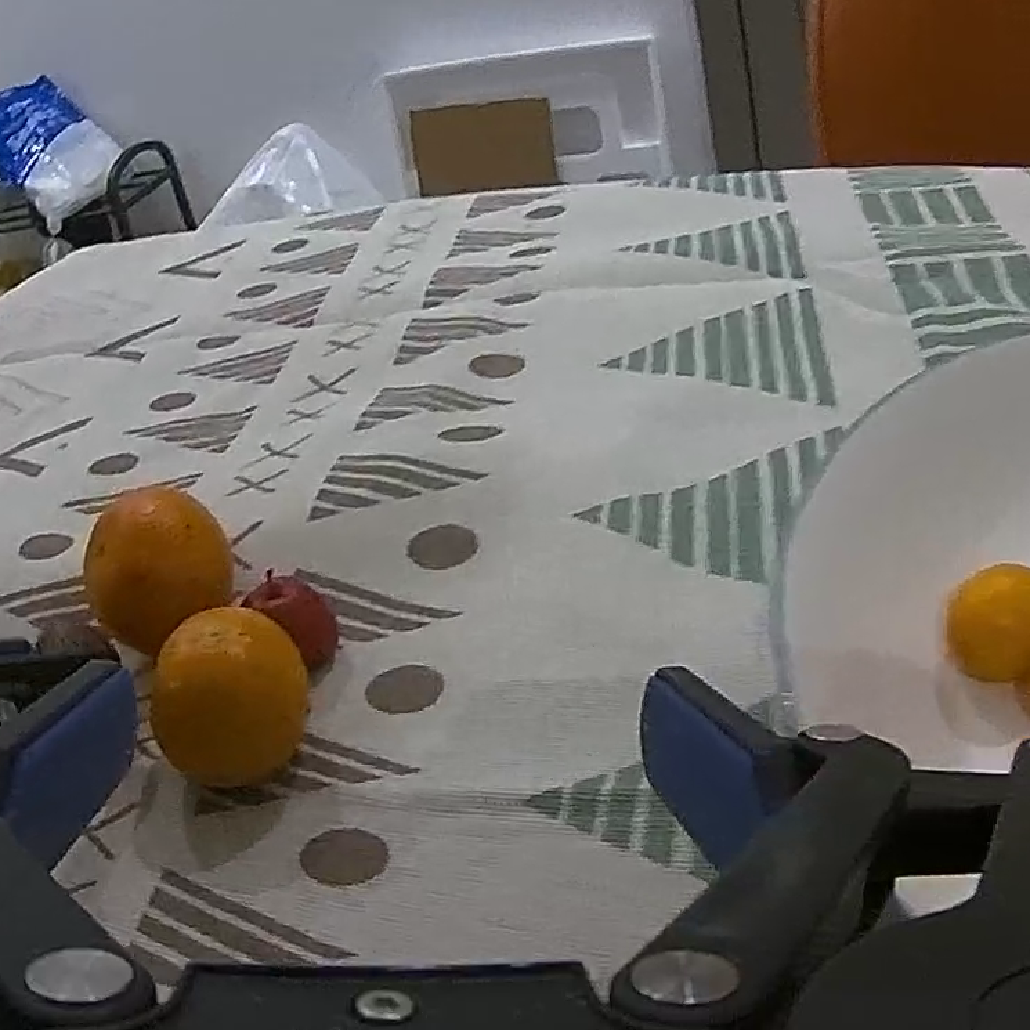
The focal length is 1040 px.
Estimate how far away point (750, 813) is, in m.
0.098
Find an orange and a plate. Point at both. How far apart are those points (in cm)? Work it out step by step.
Orange: at (228, 701), depth ≈ 20.8 cm
Plate: at (1012, 451), depth ≈ 21.3 cm
Offset in the image plane ≈ 18.9 cm
Depth offset = 21.3 − 20.8 = 0.5 cm
Distance = √(offset in the image plane² + depth offset²) = √(18.9² + 0.5²) = 18.9 cm
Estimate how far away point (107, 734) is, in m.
0.121
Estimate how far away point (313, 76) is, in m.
1.784
